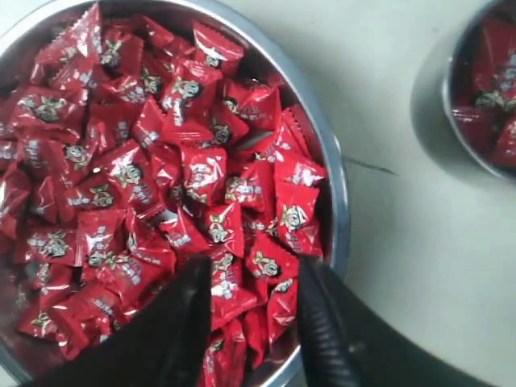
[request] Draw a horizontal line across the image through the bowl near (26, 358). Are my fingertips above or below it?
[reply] above
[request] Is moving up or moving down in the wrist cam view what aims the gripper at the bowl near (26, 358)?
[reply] down
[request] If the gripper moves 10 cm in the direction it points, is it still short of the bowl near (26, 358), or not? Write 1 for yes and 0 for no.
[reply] 0
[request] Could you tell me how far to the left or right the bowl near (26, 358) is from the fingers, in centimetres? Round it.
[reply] 13 cm left
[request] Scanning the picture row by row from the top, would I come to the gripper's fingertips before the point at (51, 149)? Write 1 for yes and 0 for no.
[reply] 0
